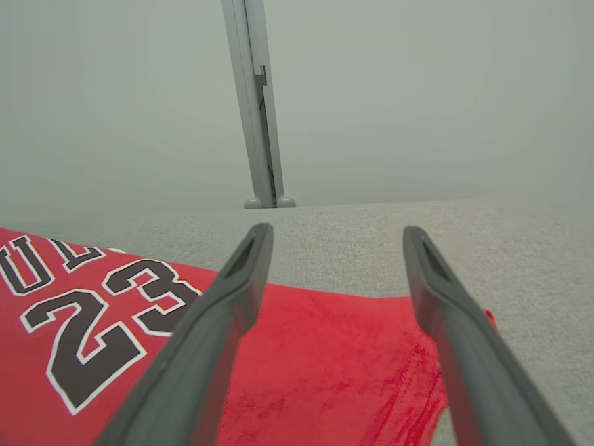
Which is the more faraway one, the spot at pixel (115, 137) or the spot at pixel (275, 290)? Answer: spot at pixel (115, 137)
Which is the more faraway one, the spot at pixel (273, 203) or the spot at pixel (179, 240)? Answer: spot at pixel (273, 203)
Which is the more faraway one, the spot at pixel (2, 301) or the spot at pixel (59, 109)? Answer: spot at pixel (59, 109)
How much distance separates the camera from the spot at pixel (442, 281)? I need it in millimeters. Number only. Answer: 80
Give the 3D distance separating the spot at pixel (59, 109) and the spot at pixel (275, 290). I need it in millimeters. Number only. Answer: 668
